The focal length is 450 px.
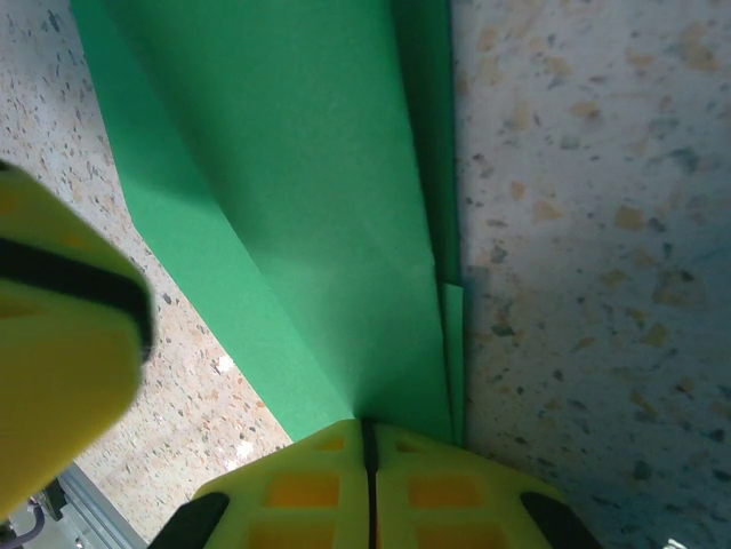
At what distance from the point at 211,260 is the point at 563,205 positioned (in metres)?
0.08

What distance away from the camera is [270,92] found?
0.07m

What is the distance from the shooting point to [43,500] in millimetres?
356

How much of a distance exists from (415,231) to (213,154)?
1.76 inches

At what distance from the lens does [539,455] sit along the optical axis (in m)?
0.07

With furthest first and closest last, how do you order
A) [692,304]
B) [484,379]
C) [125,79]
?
[125,79]
[484,379]
[692,304]

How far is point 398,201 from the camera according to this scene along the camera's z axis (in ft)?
0.21

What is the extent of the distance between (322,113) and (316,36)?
10 millimetres

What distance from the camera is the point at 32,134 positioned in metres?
0.14

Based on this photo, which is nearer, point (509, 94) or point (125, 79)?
point (509, 94)

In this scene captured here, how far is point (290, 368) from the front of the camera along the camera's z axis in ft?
0.33

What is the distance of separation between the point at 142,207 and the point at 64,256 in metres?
0.06

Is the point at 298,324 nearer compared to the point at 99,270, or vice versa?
the point at 99,270

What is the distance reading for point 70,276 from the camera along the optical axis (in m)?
0.06

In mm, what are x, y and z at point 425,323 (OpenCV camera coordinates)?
(9, 7, 71)

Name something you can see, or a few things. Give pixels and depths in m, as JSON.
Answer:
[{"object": "paper", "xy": [310, 206], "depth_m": 0.074}]

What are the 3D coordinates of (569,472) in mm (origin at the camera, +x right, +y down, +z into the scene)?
(31, 30, 68)

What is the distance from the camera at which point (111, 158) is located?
0.12 m
